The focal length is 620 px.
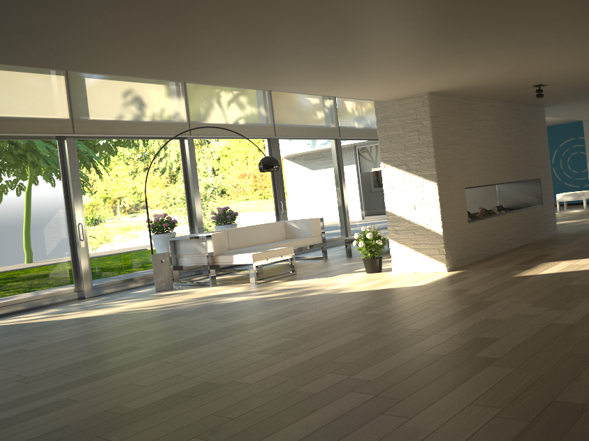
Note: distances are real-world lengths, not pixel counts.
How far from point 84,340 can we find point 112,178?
12.1 feet

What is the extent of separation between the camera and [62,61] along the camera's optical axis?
12.5 ft

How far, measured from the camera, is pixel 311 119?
37.7ft

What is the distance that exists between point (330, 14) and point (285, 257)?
481 centimetres

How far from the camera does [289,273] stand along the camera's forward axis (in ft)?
26.1

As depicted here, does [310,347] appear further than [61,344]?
No

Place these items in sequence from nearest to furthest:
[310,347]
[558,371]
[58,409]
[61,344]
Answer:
1. [558,371]
2. [58,409]
3. [310,347]
4. [61,344]

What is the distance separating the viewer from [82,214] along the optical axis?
8.06 metres

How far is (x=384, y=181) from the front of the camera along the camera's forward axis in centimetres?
705

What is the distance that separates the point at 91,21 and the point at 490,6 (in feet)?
7.26

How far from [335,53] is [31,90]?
15.3 ft

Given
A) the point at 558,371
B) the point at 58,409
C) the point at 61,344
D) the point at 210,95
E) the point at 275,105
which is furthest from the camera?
the point at 275,105

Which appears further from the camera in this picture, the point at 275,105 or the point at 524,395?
the point at 275,105

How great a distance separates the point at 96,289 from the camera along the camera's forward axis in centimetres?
810

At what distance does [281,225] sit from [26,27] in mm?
6773

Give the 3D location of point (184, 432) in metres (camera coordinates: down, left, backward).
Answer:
(0.92, 0.48, -2.73)

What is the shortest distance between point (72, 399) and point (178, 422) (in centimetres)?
91

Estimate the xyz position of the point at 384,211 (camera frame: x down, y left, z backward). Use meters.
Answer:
(-0.19, -1.97, -13.45)

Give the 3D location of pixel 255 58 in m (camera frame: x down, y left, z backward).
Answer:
(-1.11, 0.27, -4.24)

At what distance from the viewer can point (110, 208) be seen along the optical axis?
8.38 meters

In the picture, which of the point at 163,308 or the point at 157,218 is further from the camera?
the point at 157,218

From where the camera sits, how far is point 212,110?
9.65 metres

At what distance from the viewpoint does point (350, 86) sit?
5.75 metres
